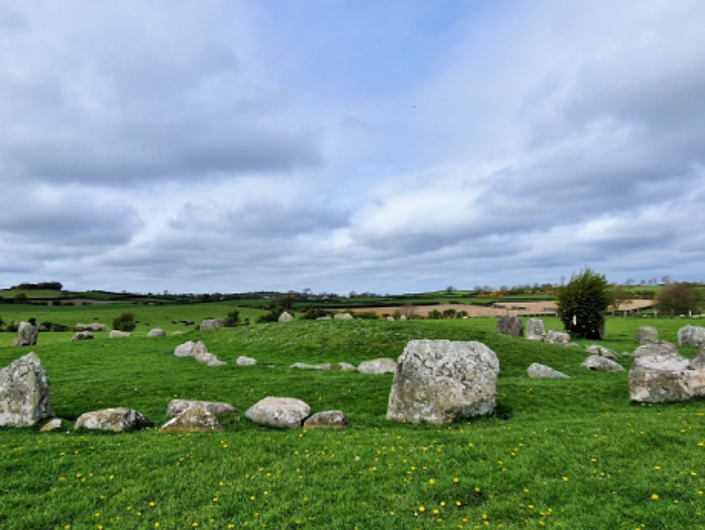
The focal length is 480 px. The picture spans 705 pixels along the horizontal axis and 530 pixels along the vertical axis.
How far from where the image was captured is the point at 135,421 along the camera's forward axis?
541 inches

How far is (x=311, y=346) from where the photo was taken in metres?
30.0

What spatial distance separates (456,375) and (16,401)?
46.2ft

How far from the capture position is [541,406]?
17580mm

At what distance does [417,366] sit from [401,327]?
59.9ft

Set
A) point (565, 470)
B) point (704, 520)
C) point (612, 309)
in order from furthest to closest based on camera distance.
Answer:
point (612, 309) > point (565, 470) > point (704, 520)

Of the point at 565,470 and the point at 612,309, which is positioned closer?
the point at 565,470

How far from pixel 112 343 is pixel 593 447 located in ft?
119

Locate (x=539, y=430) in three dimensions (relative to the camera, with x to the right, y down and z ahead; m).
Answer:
(4.83, 4.49, 13.07)

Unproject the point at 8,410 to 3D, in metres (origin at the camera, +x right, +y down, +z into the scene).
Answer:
(-10.91, 4.70, 13.76)

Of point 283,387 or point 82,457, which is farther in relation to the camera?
point 283,387

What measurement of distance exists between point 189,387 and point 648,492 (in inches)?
633

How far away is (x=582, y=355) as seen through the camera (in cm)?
3018

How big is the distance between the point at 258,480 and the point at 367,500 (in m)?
2.27

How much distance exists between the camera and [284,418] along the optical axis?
14.3 meters

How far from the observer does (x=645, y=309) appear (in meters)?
70.6

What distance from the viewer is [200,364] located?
86.3ft

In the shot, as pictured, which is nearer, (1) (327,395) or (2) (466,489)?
(2) (466,489)

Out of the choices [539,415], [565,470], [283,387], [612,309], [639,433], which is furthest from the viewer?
[612,309]

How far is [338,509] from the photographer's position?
8.03 meters

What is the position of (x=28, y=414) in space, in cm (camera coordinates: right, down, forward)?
(-1027, 479, 1381)

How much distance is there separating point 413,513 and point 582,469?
13.3 feet

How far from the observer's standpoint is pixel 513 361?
27275 mm
